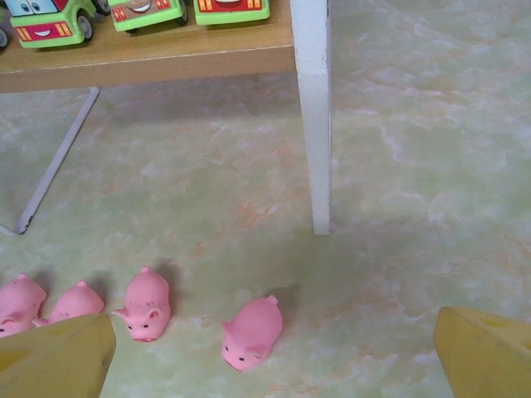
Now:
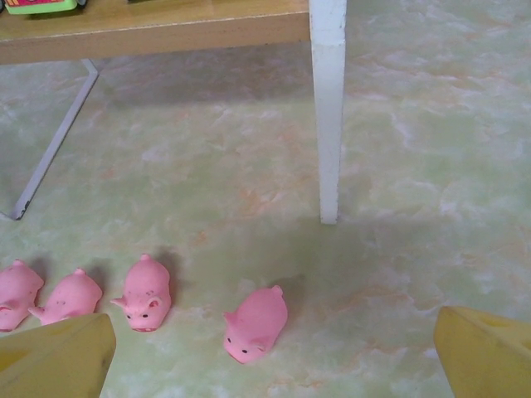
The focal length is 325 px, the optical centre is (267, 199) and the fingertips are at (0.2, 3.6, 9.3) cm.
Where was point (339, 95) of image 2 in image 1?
[326, 117]
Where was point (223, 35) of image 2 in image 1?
[217, 65]
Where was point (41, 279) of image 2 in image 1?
[44, 292]
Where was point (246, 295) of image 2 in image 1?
[243, 305]
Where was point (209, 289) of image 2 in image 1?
[207, 300]
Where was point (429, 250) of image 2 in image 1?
[418, 259]
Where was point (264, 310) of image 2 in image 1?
[260, 319]
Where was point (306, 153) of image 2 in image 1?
[299, 167]
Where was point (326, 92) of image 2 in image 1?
[313, 115]
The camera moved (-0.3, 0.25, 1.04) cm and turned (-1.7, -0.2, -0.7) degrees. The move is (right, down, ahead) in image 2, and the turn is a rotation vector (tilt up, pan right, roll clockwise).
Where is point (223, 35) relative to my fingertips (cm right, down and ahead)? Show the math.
Match in image 1: (217, 65)
Lens distortion: small
Without the rotation = (217, 65) rotated by (1.7, 0.2, 0.7) degrees = (219, 53)
Parallax in y = 53 - 35 = 18 px
Pixels from centre = 53 - 199 = -146 px
Depth = (focal length · move down - pixels from centre · move ahead) / parallax = (325 · 0.25 - (-146) · 1.04) / 18 = (81.25 - (-151.84)) / 18 = 233.09 / 18 = 12.9 cm
Right of the camera = (x - centre x) · depth / focal length = (223 - 267) · 12.9 / 325 = -1.7 cm
Down from the camera = (y - centre y) · depth / focal length = (35 - 199) · 12.9 / 325 = -6.5 cm
From the fingertips = (right, down, depth) - fingertips = (-1.7, -6.5, 12.9) - (0.2, 3.6, 9.3) = (-1.9, -10.1, 3.6) cm
Between the fingers? no
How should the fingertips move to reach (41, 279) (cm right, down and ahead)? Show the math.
Match in image 1: (44, 292)
Lens distortion: small
Without the rotation = (44, 292) rotated by (1.7, 0.2, 0.7) degrees = (46, 279)
Parallax in x = 46 - 41 = 5 px, too small to triangulate
Depth by eye ≈ 24.9 cm
Right of the camera ≈ -17.7 cm
Down from the camera ≈ 6.3 cm
From the fingertips = (right, down, depth) - fingertips = (-17.7, 6.3, 24.9) - (0.2, 3.6, 9.3) = (-17.9, 2.7, 15.6) cm
Between the fingers? no
